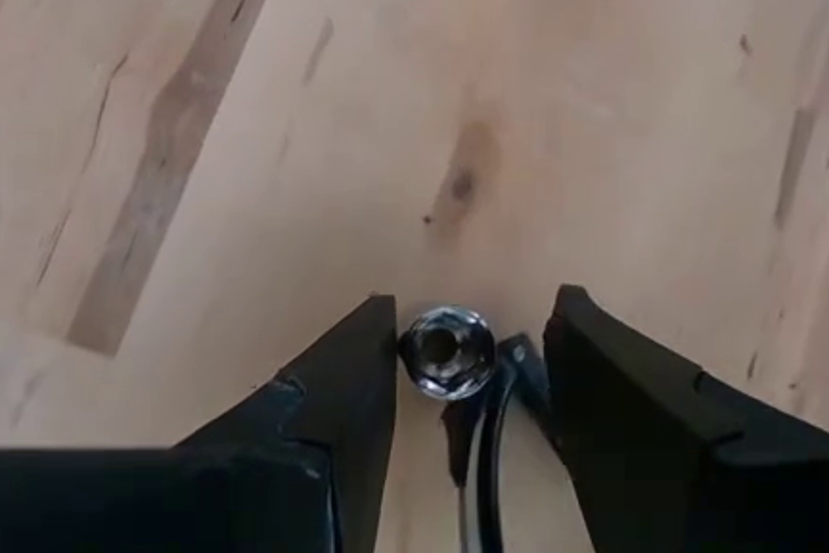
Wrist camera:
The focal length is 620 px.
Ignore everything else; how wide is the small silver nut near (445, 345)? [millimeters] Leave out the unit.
17
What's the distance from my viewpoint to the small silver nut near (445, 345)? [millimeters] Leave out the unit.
115
